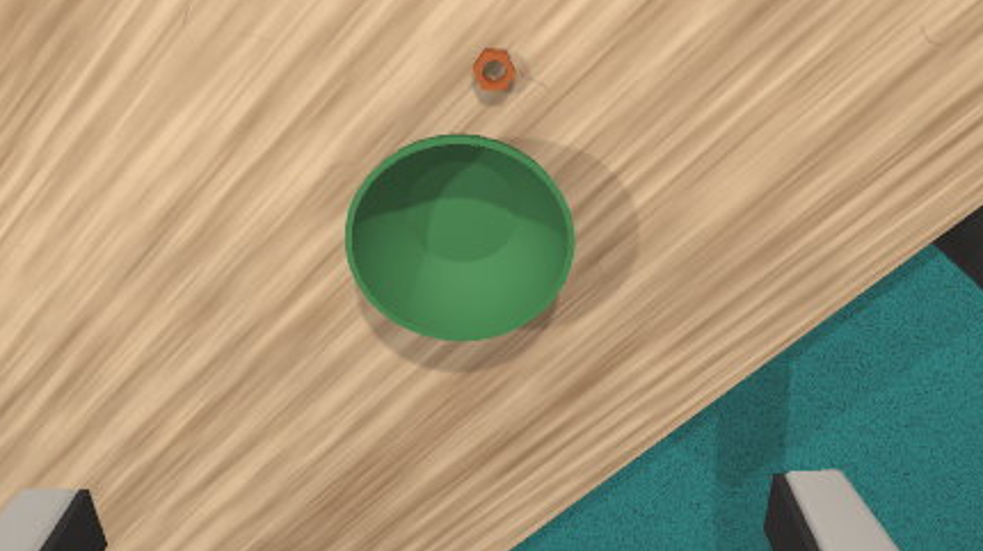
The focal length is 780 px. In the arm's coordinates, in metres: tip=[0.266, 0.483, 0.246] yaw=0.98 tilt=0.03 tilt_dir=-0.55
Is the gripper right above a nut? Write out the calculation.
Nut: at (494, 81)
Spot straight below the gripper: (470, 60)
Offset right in the picture ≈ 0.011 m
Offset up in the picture ≈ -0.007 m
Picture right, in the arm's axes = (cos(yaw), sin(yaw)) = (cos(0.98), sin(0.98)) = (0.557, 0.830)
Picture up, in the arm's axes = (-sin(yaw), cos(yaw)) = (-0.830, 0.557)
Move = offset right × picture right + offset up × picture up = 0.011 × (0.557, 0.830) + (-0.007) × (-0.830, 0.557) = (0.012, 0.005) m
New position = tip + move = (0.266, 0.483) + (0.012, 0.005) = (0.278, 0.488) m
Distance to move = √(0.012² + 0.005²) = 0.013 m
Lined up (within 0.02 m)? 0.013 < 0.02, so yes
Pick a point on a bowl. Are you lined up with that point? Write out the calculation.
Bowl: at (460, 238)
Spot straight below the gripper: (470, 60)
Offset right in the picture ≈ -0.007 m
Offset up in the picture ≈ -0.084 m
Picture right, in the arm's axes = (cos(yaw), sin(yaw)) = (cos(0.98), sin(0.98)) = (0.557, 0.830)
Picture up, in the arm's axes = (-sin(yaw), cos(yaw)) = (-0.830, 0.557)
Move = offset right × picture right + offset up × picture up = -0.007 × (0.557, 0.830) + (-0.084) × (-0.830, 0.557) = (0.066, -0.053) m
New position = tip + move = (0.266, 0.483) + (0.066, -0.053) = (0.332, 0.430) m
Distance to move = √(0.066² + (-0.053)²) = 0.085 m
Lined up (within 0.02 m)? 0.085 ≥ 0.02, so no
